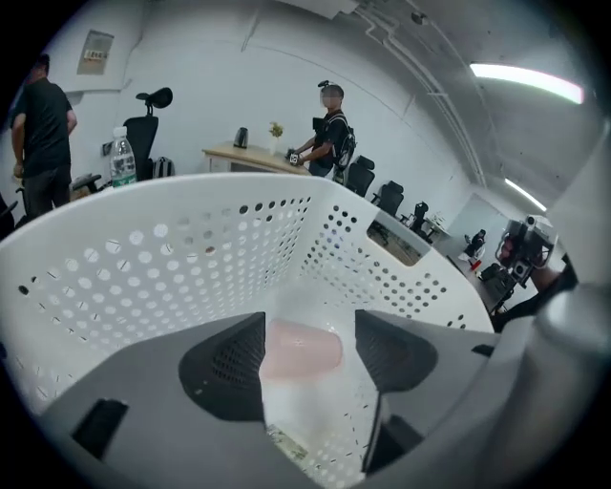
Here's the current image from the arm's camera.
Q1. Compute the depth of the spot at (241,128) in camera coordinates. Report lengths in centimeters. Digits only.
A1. 122.3

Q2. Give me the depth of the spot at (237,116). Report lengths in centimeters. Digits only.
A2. 142.9

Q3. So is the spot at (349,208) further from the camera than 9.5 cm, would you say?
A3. Yes.

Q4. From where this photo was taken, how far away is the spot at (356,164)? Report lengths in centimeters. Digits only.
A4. 211.3

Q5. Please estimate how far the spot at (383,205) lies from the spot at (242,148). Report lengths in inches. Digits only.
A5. 97.4

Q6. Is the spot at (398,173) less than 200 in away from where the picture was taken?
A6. Yes.

